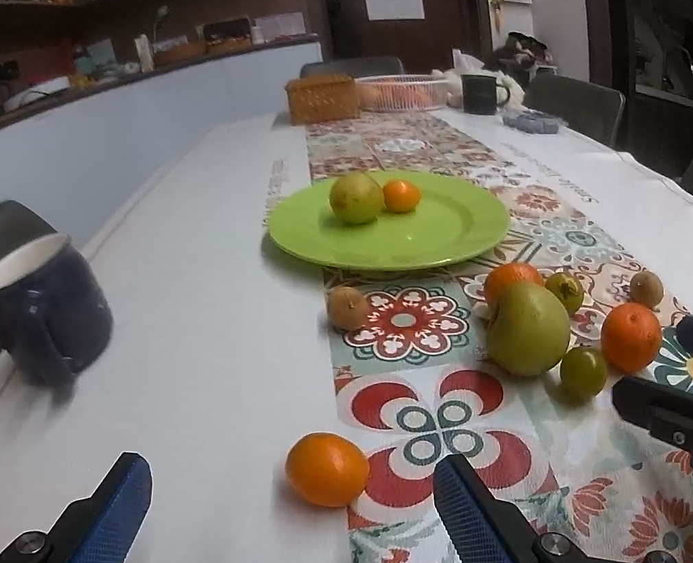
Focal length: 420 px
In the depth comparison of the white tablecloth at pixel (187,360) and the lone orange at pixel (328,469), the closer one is the lone orange.
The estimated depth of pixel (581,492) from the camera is 0.155 m.
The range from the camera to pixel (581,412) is 0.195 m.
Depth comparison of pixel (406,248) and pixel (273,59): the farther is pixel (273,59).
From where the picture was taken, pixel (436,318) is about 0.273 m away.
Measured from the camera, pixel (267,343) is 0.266 m away.
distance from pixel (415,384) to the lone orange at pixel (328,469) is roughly 0.086 m
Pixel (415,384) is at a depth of 0.225 m.
